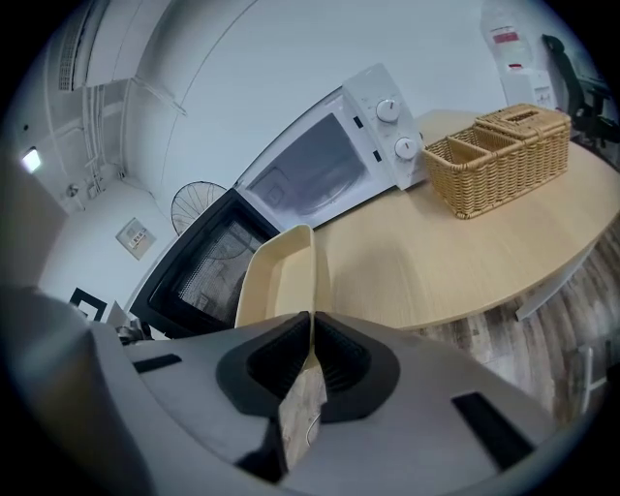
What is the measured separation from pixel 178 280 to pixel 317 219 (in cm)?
36.1

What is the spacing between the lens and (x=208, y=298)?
0.833 feet

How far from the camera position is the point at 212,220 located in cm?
29.5

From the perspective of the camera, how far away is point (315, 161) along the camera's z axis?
31.7cm

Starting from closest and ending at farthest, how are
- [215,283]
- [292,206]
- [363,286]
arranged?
1. [363,286]
2. [215,283]
3. [292,206]

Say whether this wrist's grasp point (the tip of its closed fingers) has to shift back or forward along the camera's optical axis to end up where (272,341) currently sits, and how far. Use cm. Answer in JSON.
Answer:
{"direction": "back", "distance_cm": 4.0}

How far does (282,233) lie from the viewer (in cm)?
20.7

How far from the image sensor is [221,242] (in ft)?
1.02

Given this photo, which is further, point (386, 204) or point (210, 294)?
point (386, 204)

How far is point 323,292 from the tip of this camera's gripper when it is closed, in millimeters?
34

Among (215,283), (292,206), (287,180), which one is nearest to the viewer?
(215,283)

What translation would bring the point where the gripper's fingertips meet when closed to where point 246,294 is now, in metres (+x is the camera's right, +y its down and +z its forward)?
(-0.078, 0.012, 0.072)

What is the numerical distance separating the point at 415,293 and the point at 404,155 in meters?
0.24

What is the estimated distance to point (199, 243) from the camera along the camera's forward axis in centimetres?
26.3

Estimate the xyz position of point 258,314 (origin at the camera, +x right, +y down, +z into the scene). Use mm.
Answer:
(-69, 91, 175)

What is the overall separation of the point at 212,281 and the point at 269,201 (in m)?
0.26

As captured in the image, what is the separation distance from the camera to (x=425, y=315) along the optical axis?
14.1 centimetres

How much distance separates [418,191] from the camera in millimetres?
269

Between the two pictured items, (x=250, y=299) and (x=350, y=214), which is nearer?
(x=250, y=299)

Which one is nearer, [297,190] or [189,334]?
[189,334]

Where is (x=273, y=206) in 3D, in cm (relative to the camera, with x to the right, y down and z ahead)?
(-11.1, -11.3, 42.2)

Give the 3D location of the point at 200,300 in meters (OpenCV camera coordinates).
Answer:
(-0.218, 0.110, 0.238)

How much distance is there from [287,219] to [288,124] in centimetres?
26.1

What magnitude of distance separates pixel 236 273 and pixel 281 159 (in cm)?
29.0

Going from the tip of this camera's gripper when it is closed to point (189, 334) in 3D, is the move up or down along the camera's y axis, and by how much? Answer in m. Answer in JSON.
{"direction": "down", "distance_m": 0.109}

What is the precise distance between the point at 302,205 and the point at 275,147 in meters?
0.18

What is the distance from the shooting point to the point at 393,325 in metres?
0.16
